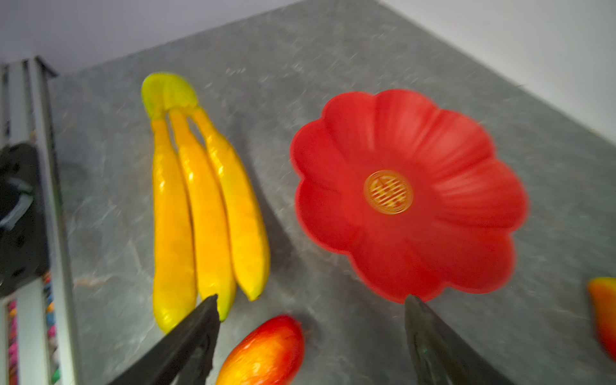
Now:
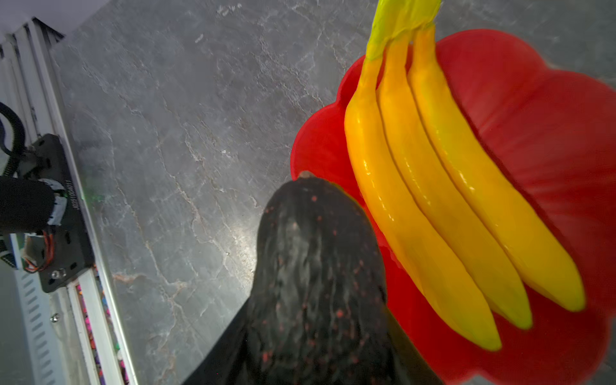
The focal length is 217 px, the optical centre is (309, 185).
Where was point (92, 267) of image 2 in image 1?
[44, 275]
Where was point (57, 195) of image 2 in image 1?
[22, 194]
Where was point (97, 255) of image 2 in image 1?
[55, 261]
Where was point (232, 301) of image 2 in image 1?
hidden
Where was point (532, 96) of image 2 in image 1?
[439, 121]
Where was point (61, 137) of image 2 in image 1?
[39, 146]
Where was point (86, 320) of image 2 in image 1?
[11, 347]
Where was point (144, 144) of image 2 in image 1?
[142, 153]
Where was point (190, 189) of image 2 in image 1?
hidden
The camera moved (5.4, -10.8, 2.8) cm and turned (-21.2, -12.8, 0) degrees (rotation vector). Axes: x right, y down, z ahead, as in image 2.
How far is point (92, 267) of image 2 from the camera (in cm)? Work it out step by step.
Match in image 1: (44, 275)
Lens distortion: small
With the camera's turn undone = (44, 275) rotated by (21.2, 12.8, 0) degrees = (152, 181)
Shift in y = 181 - 267 = -86 px
Pixels from centre = 181 - 185 = -4 px
Depth = (focal length * move down - pixels from centre * move ahead) / shift = (217 * (-10.8) - (-4) * 2.8) / (-86) = (-2343.6 - (-11.2)) / (-86) = -2332.4 / (-86) = 27.1 cm
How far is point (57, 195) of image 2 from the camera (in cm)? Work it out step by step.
Match in image 1: (22, 194)
Lens distortion: small
With the camera's turn undone = (22, 194) rotated by (21.2, 12.8, 0) degrees = (117, 118)
Shift in y = 118 - 195 = -77 px
Pixels from centre = 118 - 185 = -67 px
Depth = (focal length * move down - pixels from centre * move ahead) / shift = (217 * (-10.8) - (-67) * 2.8) / (-77) = (-2343.6 - (-187.6)) / (-77) = -2156 / (-77) = 28.0 cm
